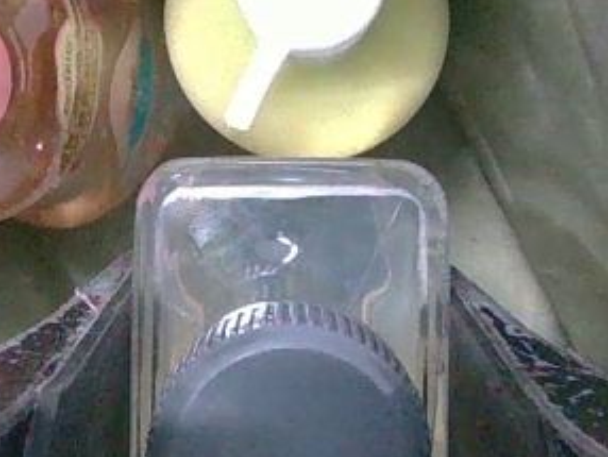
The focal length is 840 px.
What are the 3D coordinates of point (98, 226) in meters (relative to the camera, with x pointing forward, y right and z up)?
(0.332, -0.081, 0.001)

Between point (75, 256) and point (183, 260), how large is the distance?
0.22 m

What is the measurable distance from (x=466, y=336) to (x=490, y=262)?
0.21 m

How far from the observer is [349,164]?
130 mm

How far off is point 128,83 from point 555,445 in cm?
16.0

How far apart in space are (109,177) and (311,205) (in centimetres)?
11.8

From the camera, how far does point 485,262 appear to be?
13.02 inches

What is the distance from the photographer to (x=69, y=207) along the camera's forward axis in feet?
0.73

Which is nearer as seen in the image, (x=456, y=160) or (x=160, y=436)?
(x=160, y=436)

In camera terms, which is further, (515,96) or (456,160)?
(456,160)

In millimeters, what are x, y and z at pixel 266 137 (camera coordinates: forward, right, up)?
(218, -10, 24)

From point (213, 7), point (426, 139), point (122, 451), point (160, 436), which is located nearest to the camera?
point (160, 436)

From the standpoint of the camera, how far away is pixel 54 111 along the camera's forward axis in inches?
6.41

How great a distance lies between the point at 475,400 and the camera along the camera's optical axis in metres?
0.12

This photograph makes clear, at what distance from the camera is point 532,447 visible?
0.300 ft

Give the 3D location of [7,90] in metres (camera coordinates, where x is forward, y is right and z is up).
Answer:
(0.155, -0.056, 0.026)

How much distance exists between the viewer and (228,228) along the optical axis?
0.413 ft

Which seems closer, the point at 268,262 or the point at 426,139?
the point at 268,262

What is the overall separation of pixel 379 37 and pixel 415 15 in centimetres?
1.4

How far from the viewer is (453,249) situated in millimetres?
332

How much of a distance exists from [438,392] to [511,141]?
159mm

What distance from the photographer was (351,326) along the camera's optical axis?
11.5 centimetres

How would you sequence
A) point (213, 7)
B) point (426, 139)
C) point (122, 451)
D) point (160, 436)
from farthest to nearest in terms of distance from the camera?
point (426, 139) → point (213, 7) → point (122, 451) → point (160, 436)
